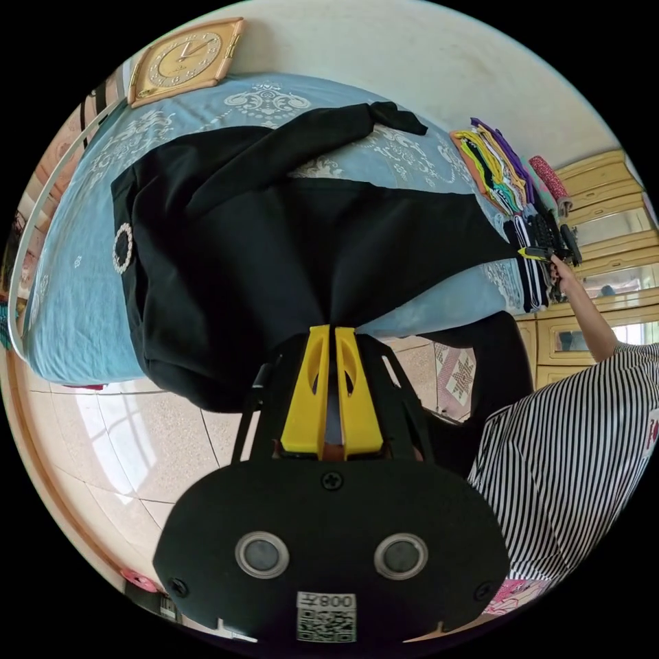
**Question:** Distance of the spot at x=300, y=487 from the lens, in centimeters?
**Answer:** about 4.5 cm

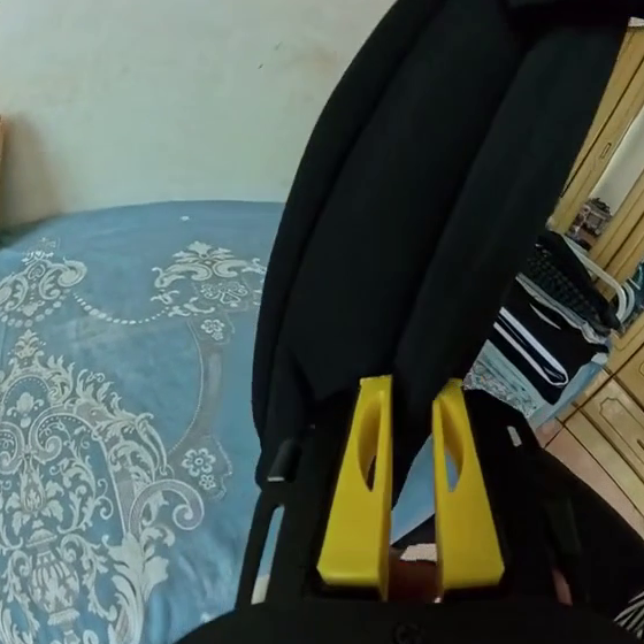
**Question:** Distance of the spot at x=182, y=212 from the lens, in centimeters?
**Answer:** about 94.2 cm

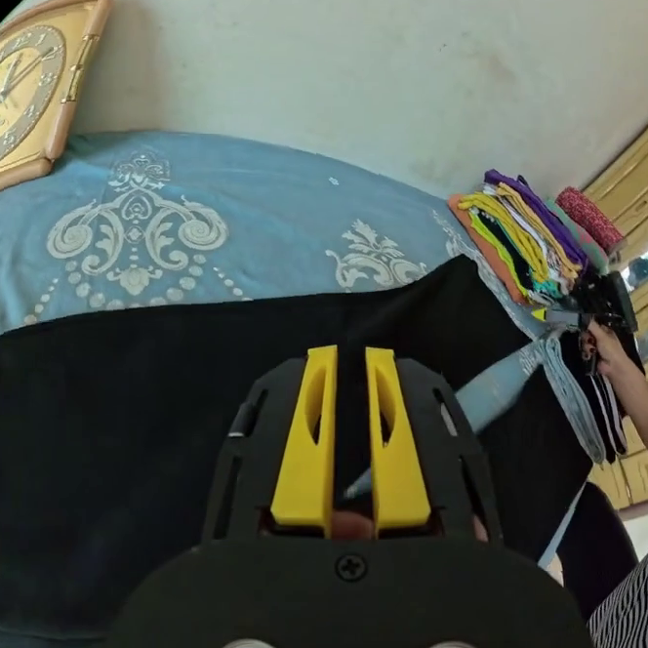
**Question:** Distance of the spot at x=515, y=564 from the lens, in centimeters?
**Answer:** about 3.4 cm

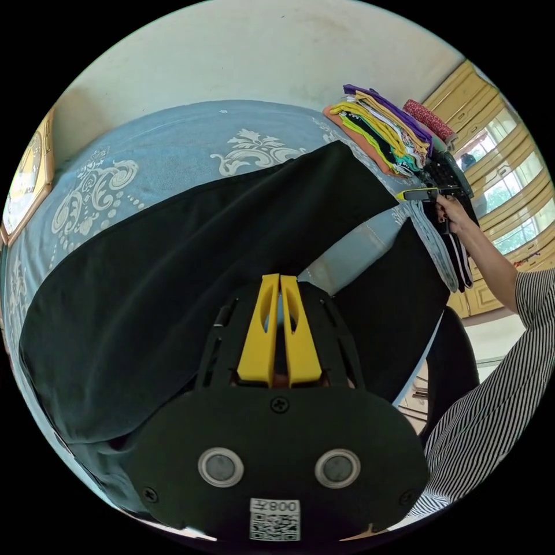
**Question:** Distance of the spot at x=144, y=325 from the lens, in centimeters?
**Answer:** about 15.7 cm

